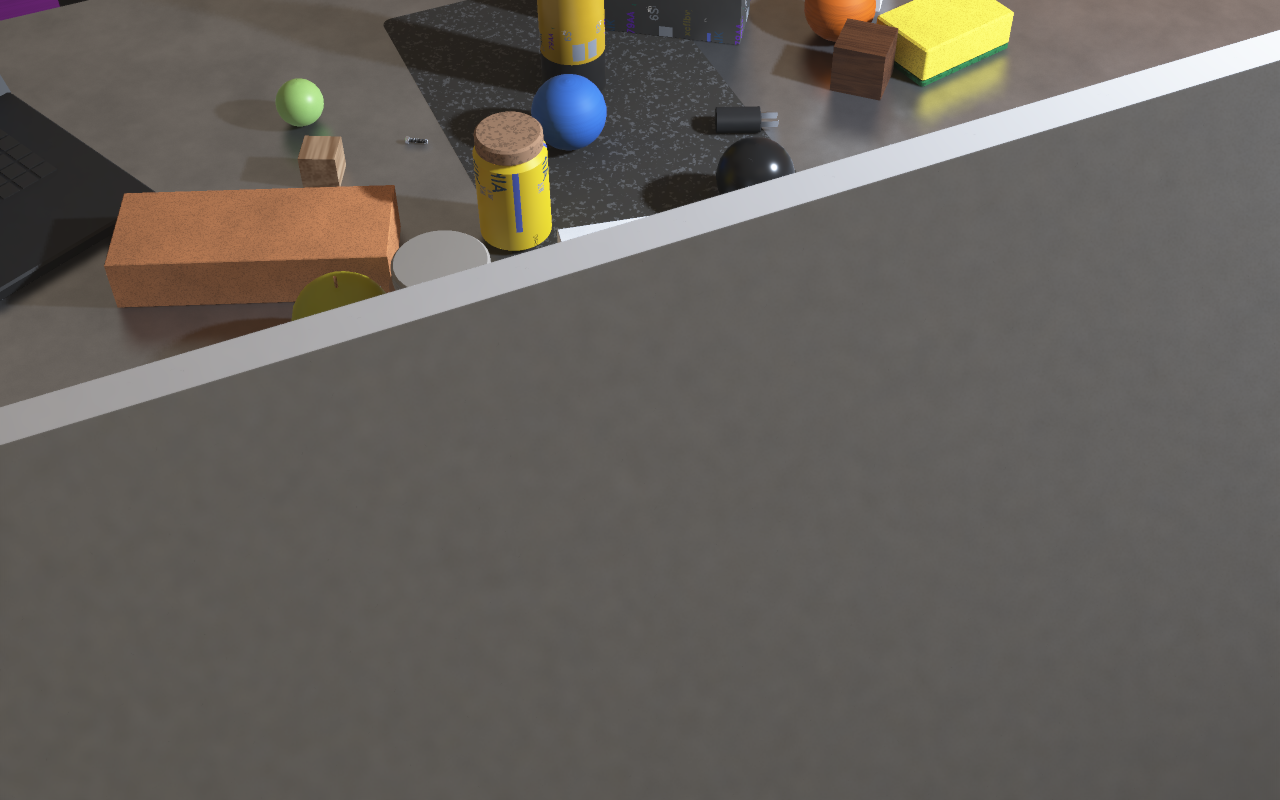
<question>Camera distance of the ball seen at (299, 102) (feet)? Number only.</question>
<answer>4.8</answer>
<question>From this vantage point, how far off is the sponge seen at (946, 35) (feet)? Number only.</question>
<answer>5.0</answer>
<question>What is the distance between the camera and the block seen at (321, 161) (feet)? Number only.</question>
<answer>4.6</answer>
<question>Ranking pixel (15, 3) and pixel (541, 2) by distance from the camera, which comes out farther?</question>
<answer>pixel (15, 3)</answer>
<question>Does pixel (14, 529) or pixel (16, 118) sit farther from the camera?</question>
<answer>pixel (16, 118)</answer>
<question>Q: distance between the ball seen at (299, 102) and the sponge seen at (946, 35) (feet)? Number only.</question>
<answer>1.9</answer>
